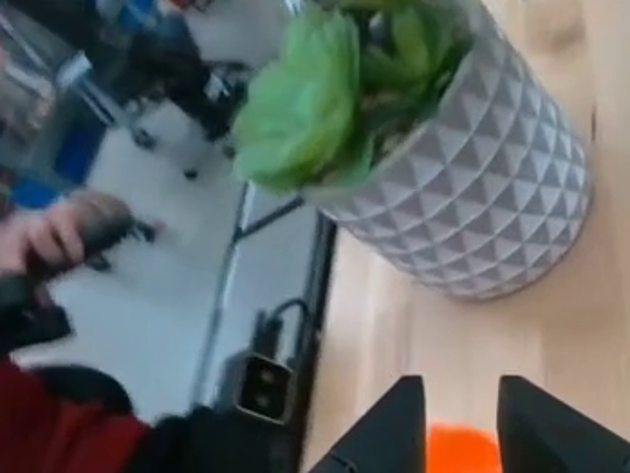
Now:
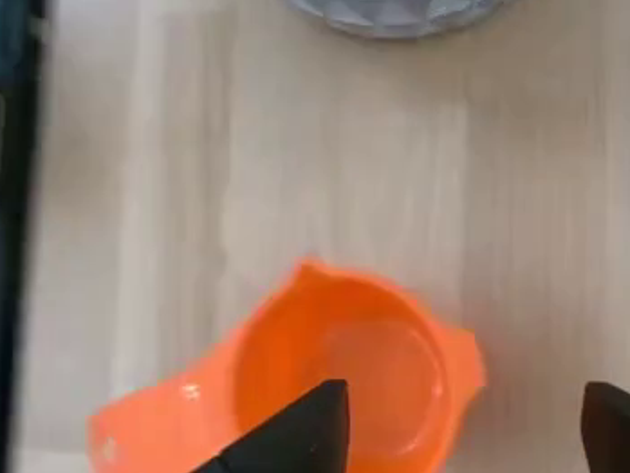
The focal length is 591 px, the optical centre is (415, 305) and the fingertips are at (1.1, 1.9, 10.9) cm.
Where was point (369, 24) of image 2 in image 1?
[473, 292]
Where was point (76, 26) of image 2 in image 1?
[336, 329]
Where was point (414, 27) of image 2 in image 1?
[498, 288]
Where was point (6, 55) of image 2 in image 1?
[300, 351]
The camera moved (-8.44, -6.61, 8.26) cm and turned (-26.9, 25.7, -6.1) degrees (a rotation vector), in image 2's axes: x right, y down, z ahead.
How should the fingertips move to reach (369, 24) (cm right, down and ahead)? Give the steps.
In image 1: (473, 292)
Lens distortion: small
Without the rotation = (473, 292) rotated by (26.9, -25.7, 6.1) degrees = (201, -36)
Parallax in x = 201 − 369 = -168 px
Pixels from centre = 201 − 415 = -214 px
Depth = (focal length × move right − pixels from centre × move ahead) / parallax = (591 × (-8.44) − (-214) × 8.26) / (-168) = (-4988.04 − (-1767.64)) / (-168) = -3220.4 / (-168) = 19.2 cm
Right of the camera = (x − centre x) × depth / focal length = (369 − 415) × 19.2 / 591 = -1.5 cm
Down from the camera = (y − centre y) × depth / focal length = (24 − 305) × 19.2 / 591 = -9.1 cm
Offset = (right, down, depth) − fingertips = (-1.5, -9.1, 19.2) − (1.1, 1.9, 10.9) = (-2.6, -11.0, 8.3) cm
Would the fingertips close on that exact spot? no
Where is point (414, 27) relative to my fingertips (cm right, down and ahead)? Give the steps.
In image 1: (498, 288)
Lens distortion: small
Without the rotation = (498, 288) rotated by (26.9, -25.7, 6.1) degrees = (233, -34)
Parallax in x = 233 − 414 = -181 px
Pixels from centre = 233 − 415 = -182 px
Depth = (focal length × move right − pixels from centre × move ahead) / parallax = (591 × (-8.44) − (-182) × 8.26) / (-181) = (-4988.04 − (-1503.32)) / (-181) = -3484.72 / (-181) = 19.3 cm
Right of the camera = (x − centre x) × depth / focal length = (414 − 415) × 19.3 / 591 = 0.0 cm
Down from the camera = (y − centre y) × depth / focal length = (27 − 305) × 19.3 / 591 = -9.1 cm
Offset = (right, down, depth) − fingertips = (0.0, -9.1, 19.3) − (1.1, 1.9, 10.9) = (-1.1, -11.0, 8.4) cm
Would the fingertips close on that exact spot? no
